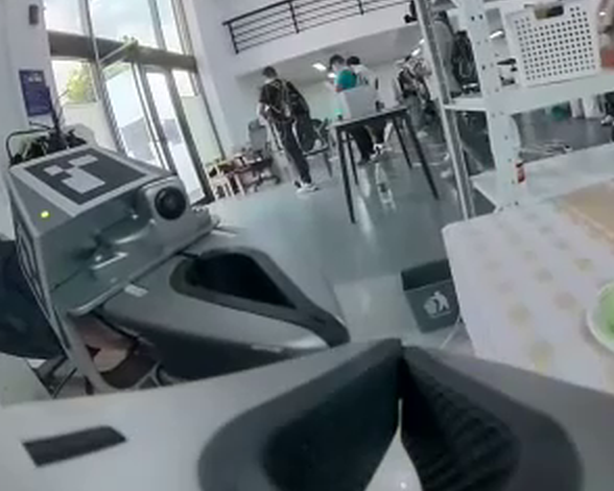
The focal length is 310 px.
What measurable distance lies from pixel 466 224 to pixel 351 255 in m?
1.287

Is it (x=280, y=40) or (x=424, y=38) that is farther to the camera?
(x=280, y=40)

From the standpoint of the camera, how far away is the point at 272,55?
18.955 feet

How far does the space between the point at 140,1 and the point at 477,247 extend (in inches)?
238.32

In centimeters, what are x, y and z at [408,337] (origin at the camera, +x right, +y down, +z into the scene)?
(47.2, 46.3, 149.3)

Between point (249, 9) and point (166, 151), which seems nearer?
point (166, 151)

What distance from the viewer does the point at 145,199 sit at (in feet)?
0.562

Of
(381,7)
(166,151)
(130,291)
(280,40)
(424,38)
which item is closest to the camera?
(130,291)

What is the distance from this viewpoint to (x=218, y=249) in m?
0.182

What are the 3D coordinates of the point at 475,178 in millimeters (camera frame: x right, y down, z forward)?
(709, -274, 1191)

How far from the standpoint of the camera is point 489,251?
21.28 inches

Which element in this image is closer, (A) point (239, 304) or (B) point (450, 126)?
(A) point (239, 304)

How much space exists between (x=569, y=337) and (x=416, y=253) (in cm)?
141.2

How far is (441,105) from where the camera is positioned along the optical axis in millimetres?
1091

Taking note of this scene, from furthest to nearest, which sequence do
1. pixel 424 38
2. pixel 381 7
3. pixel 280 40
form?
pixel 280 40 → pixel 381 7 → pixel 424 38

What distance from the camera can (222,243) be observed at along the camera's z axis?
0.187m

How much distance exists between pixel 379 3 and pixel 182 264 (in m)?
6.805

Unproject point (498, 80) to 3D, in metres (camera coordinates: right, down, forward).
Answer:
(0.421, -0.373, 0.560)

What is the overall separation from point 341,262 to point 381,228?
1.363 ft

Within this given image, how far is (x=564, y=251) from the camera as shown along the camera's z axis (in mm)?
427

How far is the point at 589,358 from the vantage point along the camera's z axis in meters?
0.261

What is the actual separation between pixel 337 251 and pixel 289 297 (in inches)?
77.36

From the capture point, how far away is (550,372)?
279 millimetres
